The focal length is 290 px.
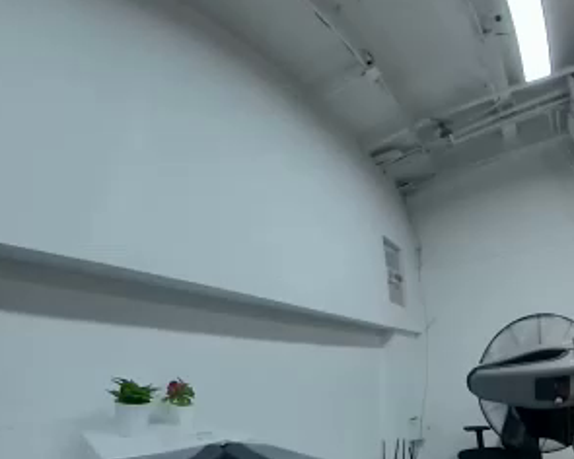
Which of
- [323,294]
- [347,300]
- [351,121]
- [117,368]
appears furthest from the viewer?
[351,121]

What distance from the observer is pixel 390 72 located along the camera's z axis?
2.259m

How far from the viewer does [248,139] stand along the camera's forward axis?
147.1 centimetres

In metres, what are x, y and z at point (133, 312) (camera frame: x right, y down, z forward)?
(-0.520, 0.268, 0.877)

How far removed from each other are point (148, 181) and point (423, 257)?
303.5cm

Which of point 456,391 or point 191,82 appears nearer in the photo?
point 191,82

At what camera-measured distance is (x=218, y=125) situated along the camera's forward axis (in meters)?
1.328

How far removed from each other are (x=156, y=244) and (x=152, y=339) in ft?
1.133

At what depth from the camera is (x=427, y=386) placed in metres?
2.590

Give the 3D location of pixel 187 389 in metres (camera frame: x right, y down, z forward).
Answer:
(-0.319, 0.528, 0.831)

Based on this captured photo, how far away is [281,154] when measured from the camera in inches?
65.29

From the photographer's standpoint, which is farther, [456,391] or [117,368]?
[456,391]

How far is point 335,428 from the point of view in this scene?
5.146ft

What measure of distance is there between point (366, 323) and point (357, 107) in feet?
5.686

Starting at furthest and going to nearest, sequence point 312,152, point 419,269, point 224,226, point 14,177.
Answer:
point 419,269 > point 312,152 > point 224,226 > point 14,177

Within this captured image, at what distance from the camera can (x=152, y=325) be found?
917 millimetres

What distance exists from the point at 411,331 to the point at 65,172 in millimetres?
2850

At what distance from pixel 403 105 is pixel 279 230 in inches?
74.89

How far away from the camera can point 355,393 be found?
1.840 metres

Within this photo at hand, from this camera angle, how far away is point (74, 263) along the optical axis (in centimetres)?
69.0

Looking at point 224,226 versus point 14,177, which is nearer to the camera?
point 14,177

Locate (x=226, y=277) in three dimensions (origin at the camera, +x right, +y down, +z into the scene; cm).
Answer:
(-22.0, 17.2, 105.8)

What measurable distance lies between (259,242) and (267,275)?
147 millimetres
